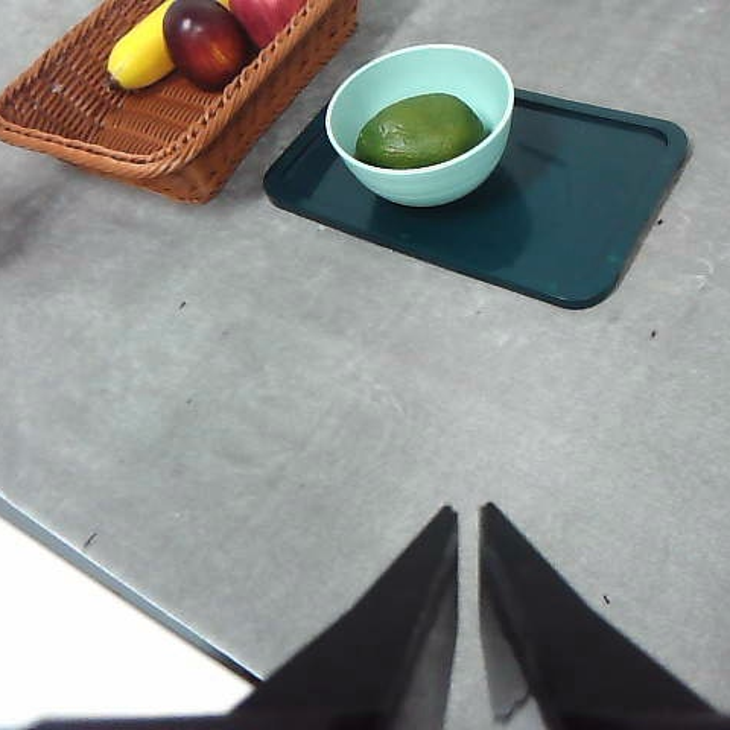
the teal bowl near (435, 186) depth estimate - 42 centimeters
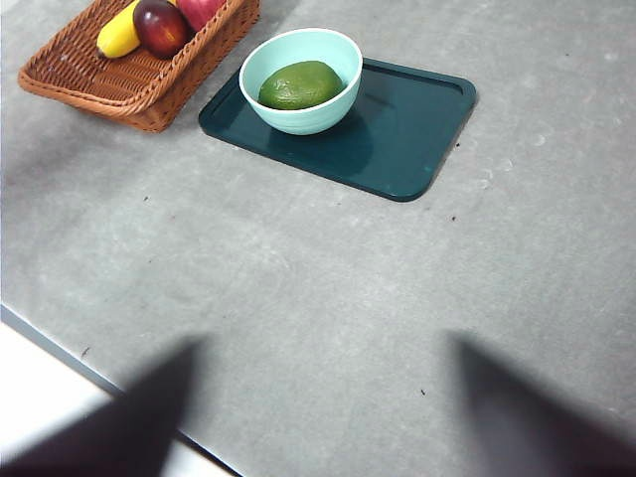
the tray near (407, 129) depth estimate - 44 centimeters
